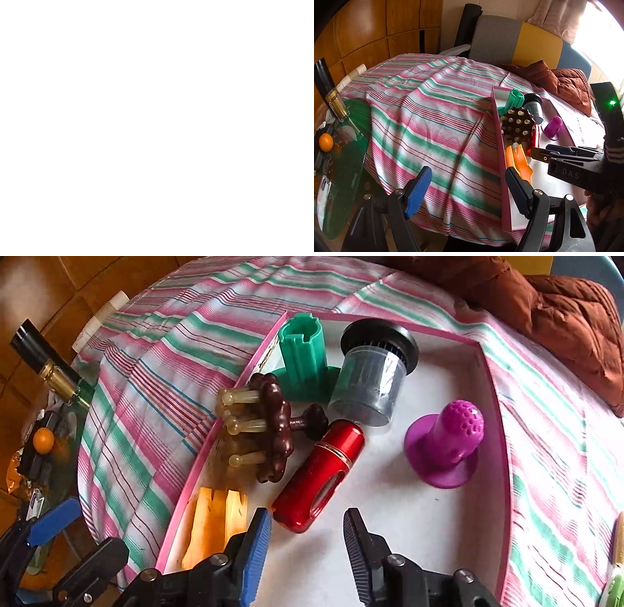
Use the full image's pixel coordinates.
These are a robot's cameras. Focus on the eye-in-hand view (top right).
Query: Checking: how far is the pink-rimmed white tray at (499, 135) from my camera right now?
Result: approx. 19.0 cm
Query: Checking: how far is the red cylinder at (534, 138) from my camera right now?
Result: approx. 19.2 cm
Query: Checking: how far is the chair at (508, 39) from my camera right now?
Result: approx. 68.3 cm
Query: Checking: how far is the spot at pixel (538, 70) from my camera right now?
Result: approx. 35.6 cm
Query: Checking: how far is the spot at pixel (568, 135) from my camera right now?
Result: approx. 21.1 cm
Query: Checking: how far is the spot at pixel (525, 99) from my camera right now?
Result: approx. 23.8 cm
